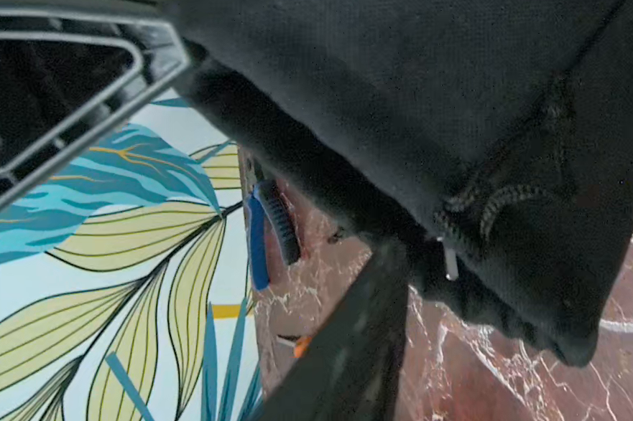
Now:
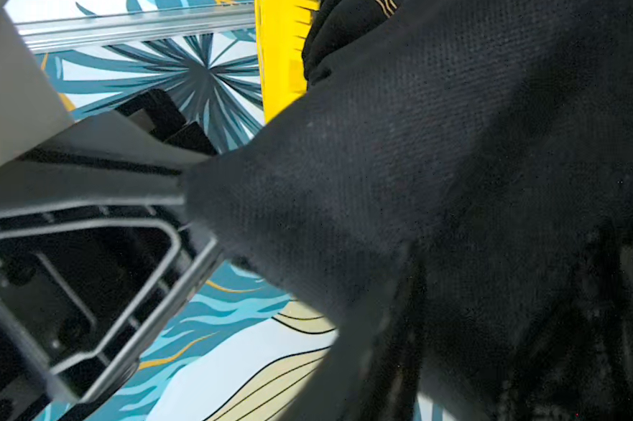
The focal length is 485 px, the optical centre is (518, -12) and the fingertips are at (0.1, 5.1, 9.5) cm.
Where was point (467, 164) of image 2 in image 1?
[442, 22]
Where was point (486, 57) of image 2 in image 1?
out of view
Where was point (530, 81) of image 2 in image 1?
out of view
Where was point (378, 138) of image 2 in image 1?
out of view
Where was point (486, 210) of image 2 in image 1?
[451, 59]
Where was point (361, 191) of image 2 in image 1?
[353, 28]
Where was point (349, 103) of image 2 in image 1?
out of view
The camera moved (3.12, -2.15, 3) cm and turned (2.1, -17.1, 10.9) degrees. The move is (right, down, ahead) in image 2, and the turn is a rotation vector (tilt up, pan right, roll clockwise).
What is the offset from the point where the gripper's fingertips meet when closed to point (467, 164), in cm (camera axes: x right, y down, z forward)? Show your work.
In image 1: (442, 22)
Lens distortion: small
With the camera's turn undone = (442, 22) rotated by (-2.1, 17.1, -10.9) degrees = (597, 40)
Parallax in x = 597 - 467 = 130 px
Pixels from centre = 597 - 518 = 79 px
Depth = (focal length · move right - pixels from centre · move ahead) / parallax = (485 · 3.12 - 79 · 3) / 130 = (1513.2 - 237) / 130 = 1276.2 / 130 = 9.8 cm
Right of the camera ≈ -1.0 cm
Down from the camera ≈ 3.3 cm
Offset = (right, down, depth) - fingertips = (-1.0, 3.3, 9.8) - (0.1, 5.1, 9.5) = (-1.1, -1.8, 0.3) cm
Between the fingers? maybe
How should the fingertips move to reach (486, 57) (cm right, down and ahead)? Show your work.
In image 1: out of view, so can't triangulate
Depth ≈ 10.5 cm
Right of the camera = (x - centre x) · depth / focal length = (486 - 518) · 10.5 / 485 = -0.7 cm
Down from the camera = (y - centre y) · depth / focal length = (57 - (-12)) · 10.5 / 485 = 1.5 cm
Offset = (right, down, depth) - fingertips = (-0.7, 1.5, 10.5) - (0.1, 5.1, 9.5) = (-0.8, -3.6, 1.0) cm
Between the fingers? no
